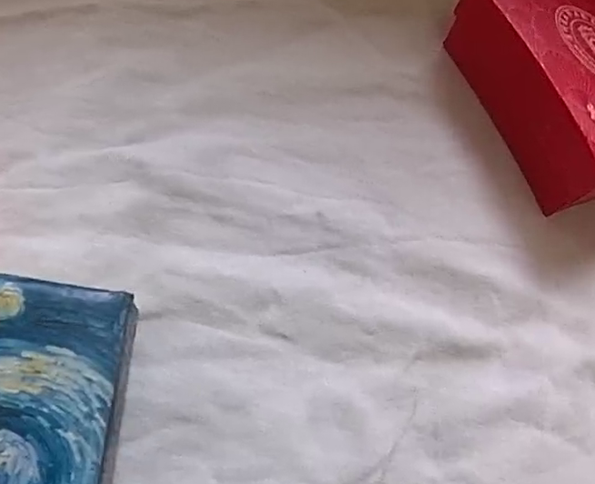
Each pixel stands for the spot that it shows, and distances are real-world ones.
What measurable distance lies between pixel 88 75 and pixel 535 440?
165mm

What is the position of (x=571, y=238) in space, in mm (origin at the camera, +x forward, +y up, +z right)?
(165, 7, 89)

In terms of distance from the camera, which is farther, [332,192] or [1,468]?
[332,192]

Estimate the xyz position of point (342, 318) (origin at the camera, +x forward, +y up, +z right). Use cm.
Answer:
(14.2, -1.9, 1.2)

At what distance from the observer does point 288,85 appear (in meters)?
0.165

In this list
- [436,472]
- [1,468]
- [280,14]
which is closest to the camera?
[1,468]

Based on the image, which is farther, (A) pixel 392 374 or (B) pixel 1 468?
(A) pixel 392 374

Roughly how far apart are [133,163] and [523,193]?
0.117 m

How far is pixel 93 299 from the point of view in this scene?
0.115 metres

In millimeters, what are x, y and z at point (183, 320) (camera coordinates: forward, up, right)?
(135, -19, -28)

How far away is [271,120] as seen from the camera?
15.9cm

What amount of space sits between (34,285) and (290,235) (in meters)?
0.066

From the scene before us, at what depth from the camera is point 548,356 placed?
0.149 m

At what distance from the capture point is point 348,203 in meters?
0.154

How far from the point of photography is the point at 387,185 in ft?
0.519

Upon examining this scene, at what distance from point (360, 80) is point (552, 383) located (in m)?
0.104

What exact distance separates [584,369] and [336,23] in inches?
5.10

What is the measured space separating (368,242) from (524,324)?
0.051m

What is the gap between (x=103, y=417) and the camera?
0.354 ft

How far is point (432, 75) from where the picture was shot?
176 mm

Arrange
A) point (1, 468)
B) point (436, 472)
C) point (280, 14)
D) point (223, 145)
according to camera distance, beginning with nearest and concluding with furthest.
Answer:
point (1, 468)
point (436, 472)
point (223, 145)
point (280, 14)

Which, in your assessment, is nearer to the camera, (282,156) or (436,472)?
(436,472)

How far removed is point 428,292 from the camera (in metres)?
0.149
